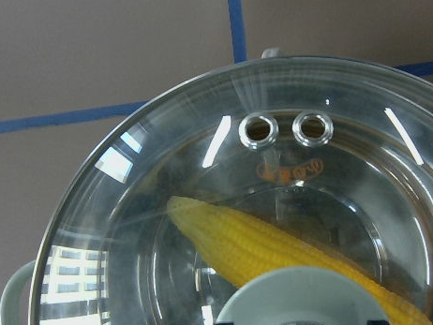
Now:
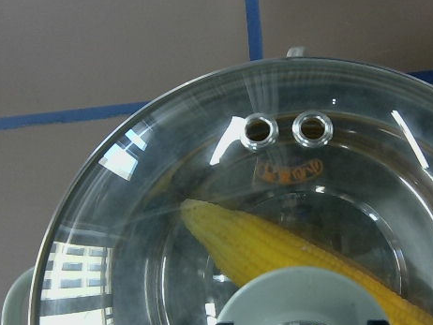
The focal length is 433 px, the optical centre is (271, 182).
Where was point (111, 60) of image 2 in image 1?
[102, 63]
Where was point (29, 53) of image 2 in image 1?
[23, 59]
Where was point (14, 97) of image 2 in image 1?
[10, 102]
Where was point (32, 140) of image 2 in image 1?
[28, 142]
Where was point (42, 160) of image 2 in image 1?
[38, 162]
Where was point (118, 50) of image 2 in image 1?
[108, 53]
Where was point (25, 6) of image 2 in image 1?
[18, 13]
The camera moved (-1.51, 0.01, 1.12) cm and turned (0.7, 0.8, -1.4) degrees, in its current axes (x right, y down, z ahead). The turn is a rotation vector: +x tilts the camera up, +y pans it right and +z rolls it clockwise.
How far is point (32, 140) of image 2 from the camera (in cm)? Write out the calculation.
Same point in image 1: (28, 142)
Lens distortion: small
With the camera's turn undone = (28, 142) rotated by (-0.7, -0.8, 1.4) degrees = (21, 141)
Parallax in x = 21 - 32 = -11 px
Pixels from centre = 21 - 271 = -250 px
Depth = (focal length * move right - pixels from centre * move ahead) / parallax = (433 * (-1.51) - (-250) * 1.12) / (-11) = (-653.83 - (-280)) / (-11) = -373.83 / (-11) = 34.0 cm
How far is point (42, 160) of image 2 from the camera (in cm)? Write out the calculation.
Same point in image 1: (38, 162)
Lens distortion: small
With the camera's turn undone = (38, 162) rotated by (-0.7, -0.8, 1.4) degrees = (31, 161)
Parallax in x = 31 - 42 = -11 px
Pixels from centre = 31 - 271 = -240 px
Depth = (focal length * move right - pixels from centre * move ahead) / parallax = (433 * (-1.51) - (-240) * 1.12) / (-11) = (-653.83 - (-268.8)) / (-11) = -385.03 / (-11) = 35.0 cm
